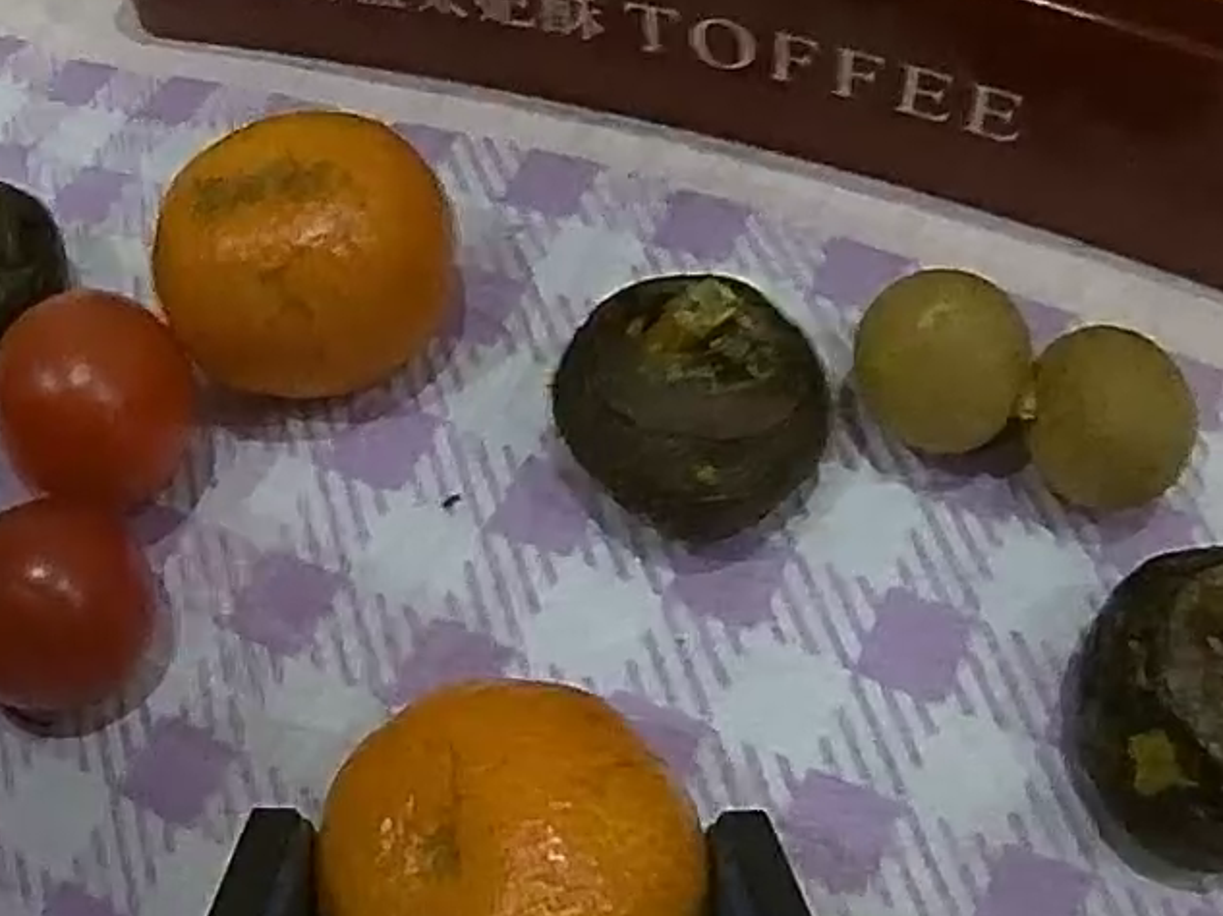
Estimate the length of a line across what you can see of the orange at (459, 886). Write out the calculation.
Real size ≈ 3.6 cm
Edges: (317, 886), (704, 886)
Size in pixels = 704 − 317 = 387 px
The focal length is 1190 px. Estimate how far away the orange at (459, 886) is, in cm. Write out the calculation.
Distance from the camera = focal length × real size / size in pixels = 1190 × 3.6 / 387 = 11.1 cm
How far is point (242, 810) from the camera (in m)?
0.144
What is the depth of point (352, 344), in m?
0.151
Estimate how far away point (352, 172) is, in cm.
14.8
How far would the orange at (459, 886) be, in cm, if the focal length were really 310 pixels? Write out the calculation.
Distance from the camera = focal length × real size / size in pixels = 310 × 3.6 / 387 = 2.9 cm
